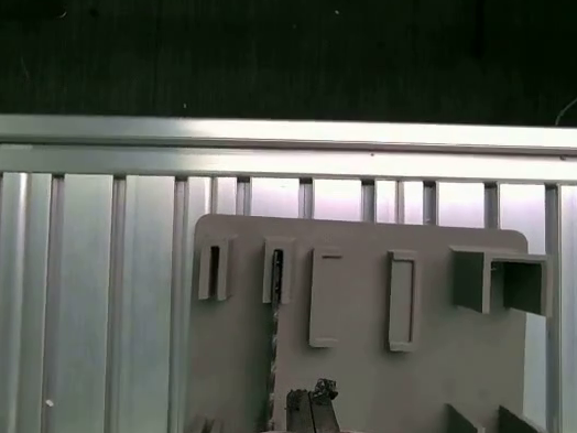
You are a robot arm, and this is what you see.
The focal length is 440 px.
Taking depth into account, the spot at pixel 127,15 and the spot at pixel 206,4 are 202 millimetres apart.
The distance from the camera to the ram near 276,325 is 260 millimetres.
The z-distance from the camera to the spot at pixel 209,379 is 263 millimetres.
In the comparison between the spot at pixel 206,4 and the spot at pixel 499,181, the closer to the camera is the spot at pixel 499,181.
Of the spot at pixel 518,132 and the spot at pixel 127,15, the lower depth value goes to the spot at pixel 518,132.
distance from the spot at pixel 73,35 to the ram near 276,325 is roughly 1113 millimetres
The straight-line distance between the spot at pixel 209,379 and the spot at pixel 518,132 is 248 millimetres.
